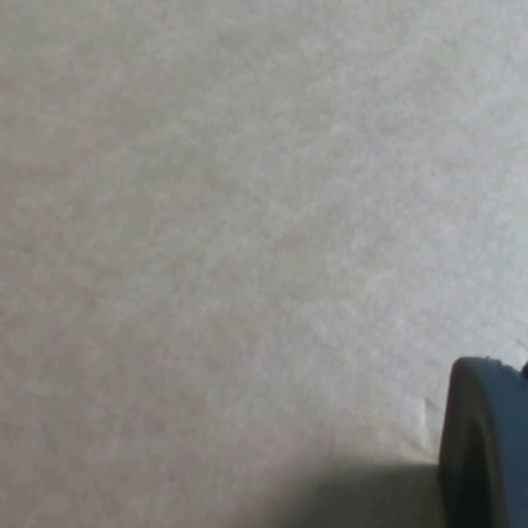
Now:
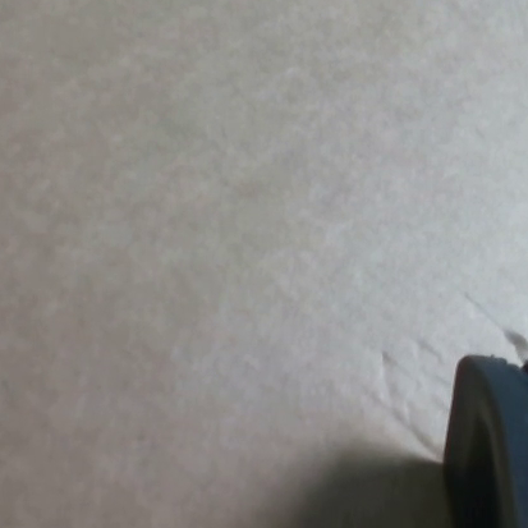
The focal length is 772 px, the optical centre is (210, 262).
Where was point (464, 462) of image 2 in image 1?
on the gripper
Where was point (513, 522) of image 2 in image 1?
on the gripper
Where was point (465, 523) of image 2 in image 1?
on the gripper
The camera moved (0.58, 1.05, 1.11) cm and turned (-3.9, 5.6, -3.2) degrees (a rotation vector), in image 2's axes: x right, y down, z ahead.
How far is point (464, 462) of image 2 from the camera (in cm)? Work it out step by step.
In image 1: it moves with the camera, so can't triangulate
Depth by eye: about 11.0 cm
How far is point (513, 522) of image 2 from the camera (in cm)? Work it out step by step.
In image 1: it moves with the camera, so can't triangulate
Depth by eye: about 7.5 cm
